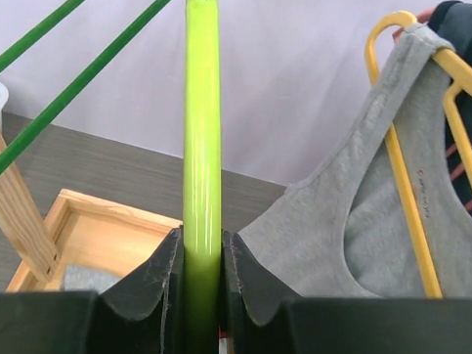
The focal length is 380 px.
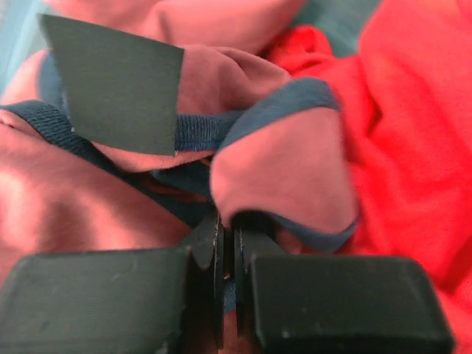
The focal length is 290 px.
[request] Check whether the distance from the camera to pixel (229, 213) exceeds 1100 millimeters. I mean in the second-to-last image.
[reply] No
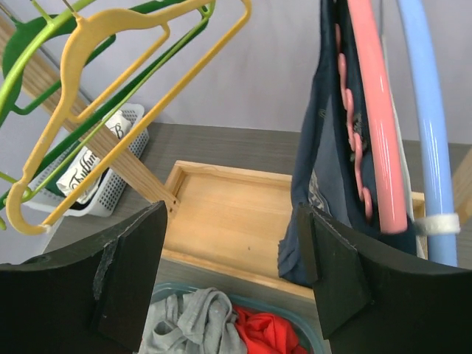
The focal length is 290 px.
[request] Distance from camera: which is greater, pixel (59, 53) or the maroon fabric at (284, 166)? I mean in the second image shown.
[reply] The maroon fabric at (284, 166)
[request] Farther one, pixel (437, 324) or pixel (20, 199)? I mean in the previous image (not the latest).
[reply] Pixel (20, 199)
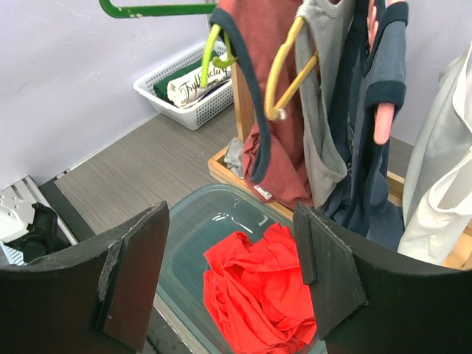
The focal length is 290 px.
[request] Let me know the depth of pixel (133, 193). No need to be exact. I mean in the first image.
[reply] 677 millimeters
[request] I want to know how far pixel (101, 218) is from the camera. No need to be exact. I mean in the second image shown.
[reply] 106 millimeters
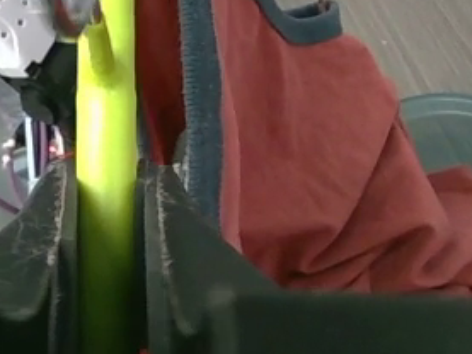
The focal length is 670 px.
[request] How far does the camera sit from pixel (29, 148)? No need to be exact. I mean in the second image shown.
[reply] 106 millimeters
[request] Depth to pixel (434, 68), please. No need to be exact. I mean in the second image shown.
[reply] 141 millimeters
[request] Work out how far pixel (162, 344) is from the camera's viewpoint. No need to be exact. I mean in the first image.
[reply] 67 millimeters
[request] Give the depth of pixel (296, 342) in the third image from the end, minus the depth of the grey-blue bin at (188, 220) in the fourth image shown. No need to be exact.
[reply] -157 millimeters
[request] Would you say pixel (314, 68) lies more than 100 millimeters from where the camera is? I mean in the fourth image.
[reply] Yes
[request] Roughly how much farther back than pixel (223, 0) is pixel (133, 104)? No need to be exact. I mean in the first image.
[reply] 167 millimeters
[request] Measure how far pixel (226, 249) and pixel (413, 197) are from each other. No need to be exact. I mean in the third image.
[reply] 384 millimeters
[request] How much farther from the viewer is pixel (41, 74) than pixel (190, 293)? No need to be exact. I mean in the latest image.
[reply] 485 millimeters
